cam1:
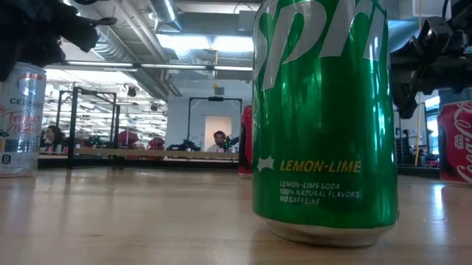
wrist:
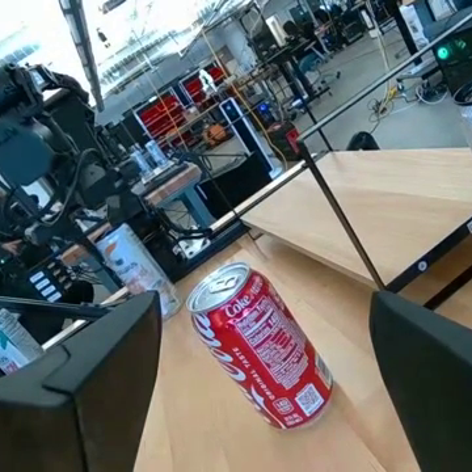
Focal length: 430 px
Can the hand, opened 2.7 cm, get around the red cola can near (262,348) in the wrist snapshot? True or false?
false

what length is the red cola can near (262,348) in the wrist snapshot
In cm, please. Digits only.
13.2

